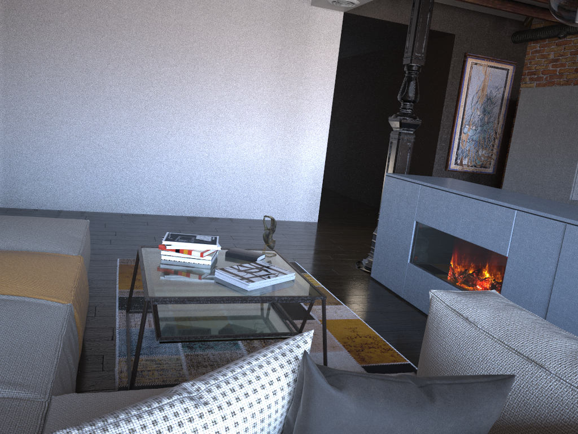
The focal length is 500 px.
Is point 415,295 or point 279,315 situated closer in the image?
point 279,315

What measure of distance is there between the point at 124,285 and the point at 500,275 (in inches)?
87.9

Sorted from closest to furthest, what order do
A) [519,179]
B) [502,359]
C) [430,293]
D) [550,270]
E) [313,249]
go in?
[502,359] → [430,293] → [550,270] → [313,249] → [519,179]

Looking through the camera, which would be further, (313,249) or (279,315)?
(313,249)

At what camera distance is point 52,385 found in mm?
1359

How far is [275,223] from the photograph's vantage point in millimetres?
2673

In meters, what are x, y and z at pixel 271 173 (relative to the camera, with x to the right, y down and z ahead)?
(-0.20, -0.54, 5.76)

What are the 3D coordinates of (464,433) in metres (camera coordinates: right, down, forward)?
(0.30, 0.36, 0.86)

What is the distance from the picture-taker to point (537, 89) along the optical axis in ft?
17.7

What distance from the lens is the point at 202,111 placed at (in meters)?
5.37

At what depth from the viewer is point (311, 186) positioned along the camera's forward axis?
595 cm

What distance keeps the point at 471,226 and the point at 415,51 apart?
168 cm

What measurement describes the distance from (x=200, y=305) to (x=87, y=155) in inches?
129

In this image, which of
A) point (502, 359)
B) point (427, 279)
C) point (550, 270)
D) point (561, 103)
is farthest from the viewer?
point (561, 103)

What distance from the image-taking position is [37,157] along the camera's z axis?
195 inches

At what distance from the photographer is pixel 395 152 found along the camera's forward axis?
13.2 feet

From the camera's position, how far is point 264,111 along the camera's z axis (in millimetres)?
5578

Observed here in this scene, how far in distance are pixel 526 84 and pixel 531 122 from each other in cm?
130

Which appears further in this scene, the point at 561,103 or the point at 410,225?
the point at 561,103

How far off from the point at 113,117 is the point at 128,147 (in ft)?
1.11

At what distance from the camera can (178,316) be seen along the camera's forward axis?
2313 millimetres

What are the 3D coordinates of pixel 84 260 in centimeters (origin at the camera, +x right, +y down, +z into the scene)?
(-112, 22, 275)

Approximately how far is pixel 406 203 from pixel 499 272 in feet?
3.24
